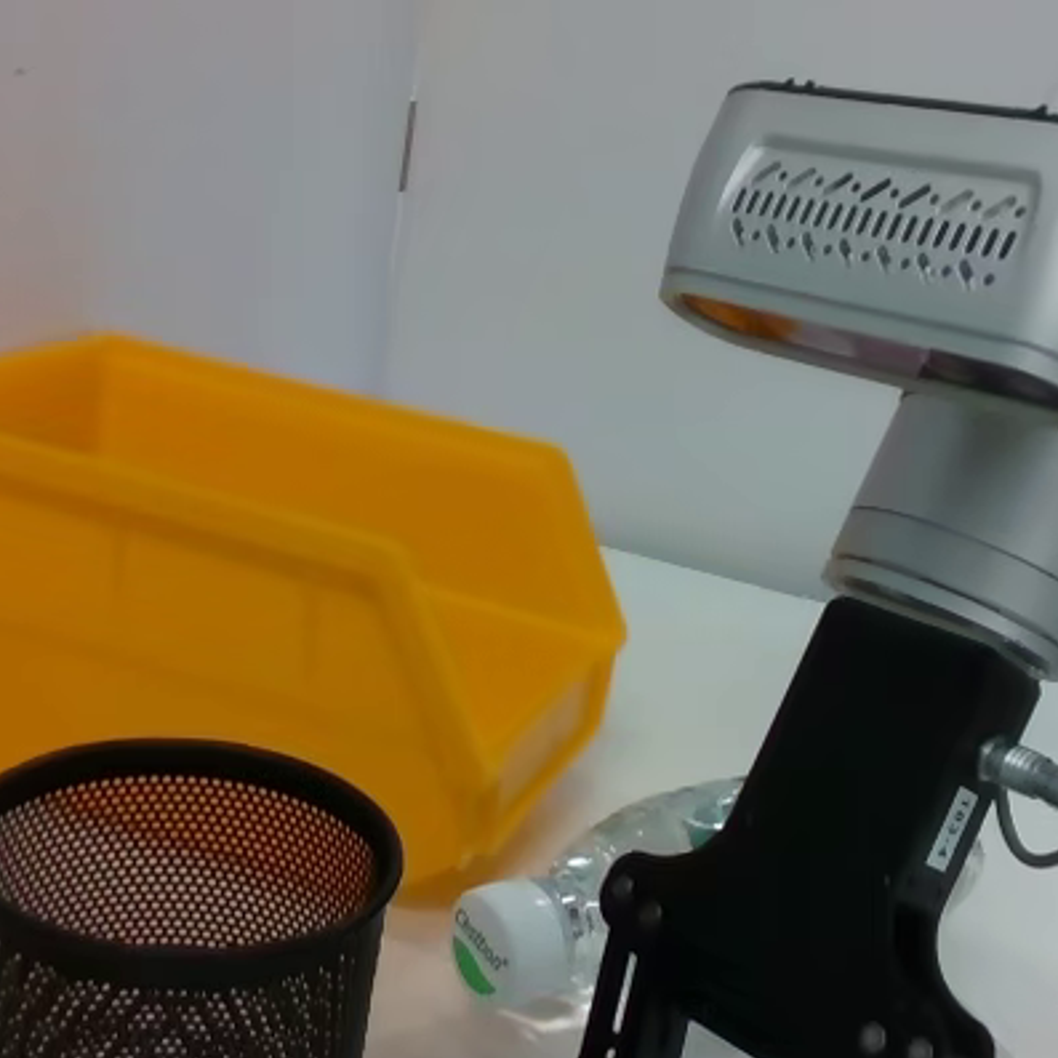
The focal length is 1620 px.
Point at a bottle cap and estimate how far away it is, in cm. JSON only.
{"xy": [510, 931], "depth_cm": 41.0}
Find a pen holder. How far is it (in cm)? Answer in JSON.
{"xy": [177, 899], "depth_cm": 34.7}
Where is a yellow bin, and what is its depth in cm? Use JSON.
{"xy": [129, 539], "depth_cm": 45.6}
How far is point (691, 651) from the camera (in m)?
0.723
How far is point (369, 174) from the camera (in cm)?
78.2
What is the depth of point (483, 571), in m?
0.561
